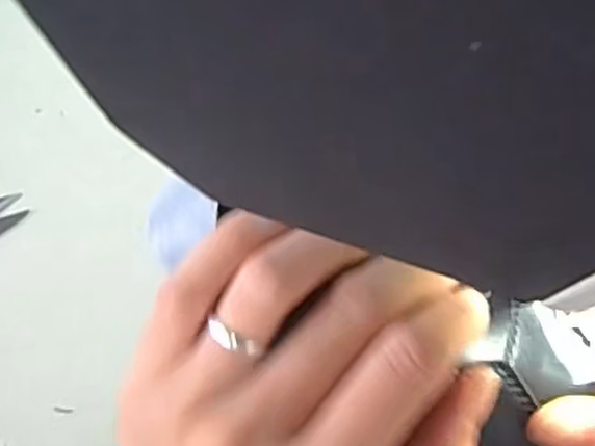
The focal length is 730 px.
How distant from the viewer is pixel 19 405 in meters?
0.435

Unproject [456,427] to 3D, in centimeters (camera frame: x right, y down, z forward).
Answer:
(4.4, 5.7, 21.1)

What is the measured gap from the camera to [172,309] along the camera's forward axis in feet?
0.646

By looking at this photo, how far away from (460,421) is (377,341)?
0.040 meters

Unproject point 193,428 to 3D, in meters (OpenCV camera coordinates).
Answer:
(-0.027, 0.054, 0.194)

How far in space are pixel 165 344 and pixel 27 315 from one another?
0.283m

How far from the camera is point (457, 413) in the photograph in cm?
21.1

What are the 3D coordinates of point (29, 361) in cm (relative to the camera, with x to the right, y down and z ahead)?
(-16.4, 8.4, 44.6)

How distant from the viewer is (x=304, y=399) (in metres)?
0.191

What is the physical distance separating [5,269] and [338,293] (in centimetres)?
32.1

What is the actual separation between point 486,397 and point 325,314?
5.4 centimetres

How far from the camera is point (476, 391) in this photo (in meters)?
0.212

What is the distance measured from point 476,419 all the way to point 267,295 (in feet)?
0.239

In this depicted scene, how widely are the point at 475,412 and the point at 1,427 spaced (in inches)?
12.42

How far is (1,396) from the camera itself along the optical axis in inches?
17.04

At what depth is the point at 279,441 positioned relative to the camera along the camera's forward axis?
0.188 m

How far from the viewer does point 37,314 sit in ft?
1.488

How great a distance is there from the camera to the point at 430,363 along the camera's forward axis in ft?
0.617
